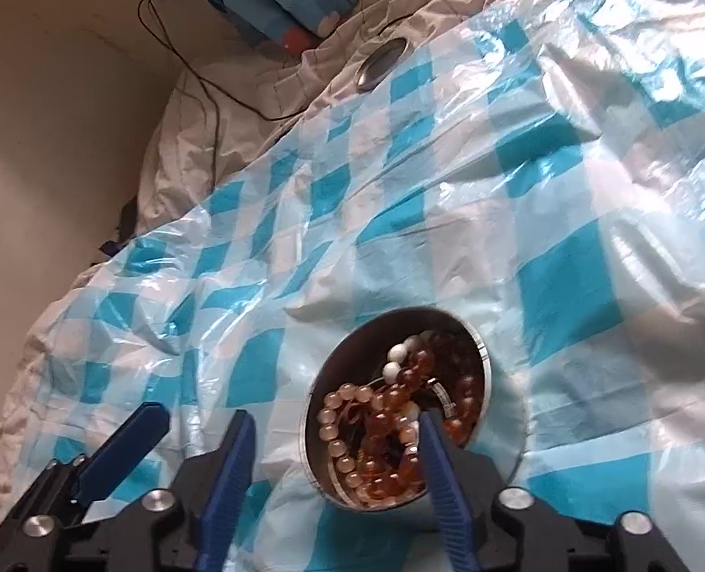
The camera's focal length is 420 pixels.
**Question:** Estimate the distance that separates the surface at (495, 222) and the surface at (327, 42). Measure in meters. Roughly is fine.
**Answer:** 0.59 m

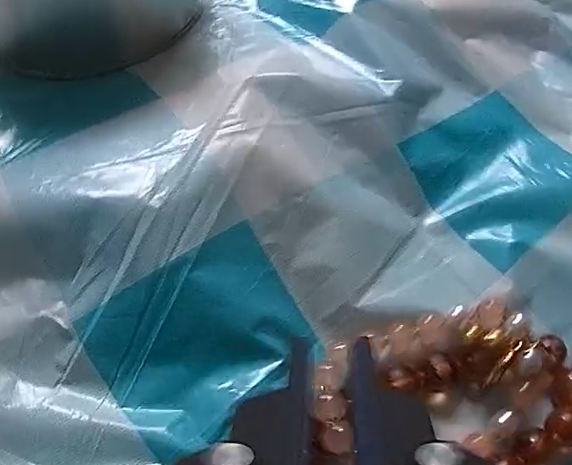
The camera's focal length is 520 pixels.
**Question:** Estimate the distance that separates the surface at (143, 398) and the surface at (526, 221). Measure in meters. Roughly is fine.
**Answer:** 0.13 m

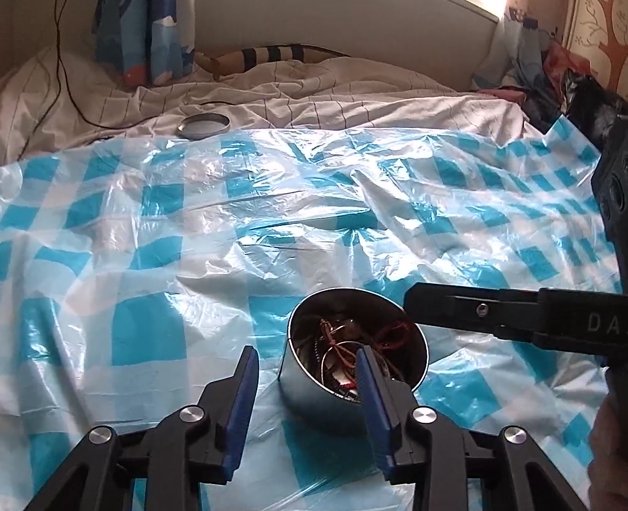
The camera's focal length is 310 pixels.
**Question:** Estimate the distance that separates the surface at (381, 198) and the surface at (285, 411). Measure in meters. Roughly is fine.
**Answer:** 0.30 m

